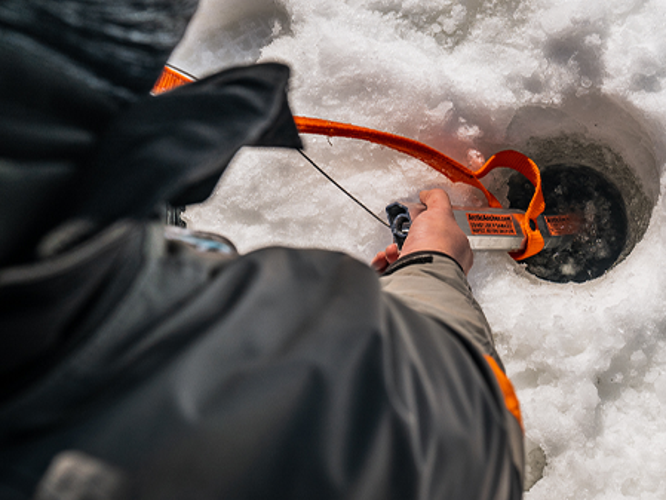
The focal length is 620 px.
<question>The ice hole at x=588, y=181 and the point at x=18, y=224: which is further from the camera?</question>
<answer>The ice hole at x=588, y=181.</answer>
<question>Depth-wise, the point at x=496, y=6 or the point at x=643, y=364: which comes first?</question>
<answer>The point at x=643, y=364.</answer>
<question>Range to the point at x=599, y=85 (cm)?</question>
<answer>71.4 cm.</answer>
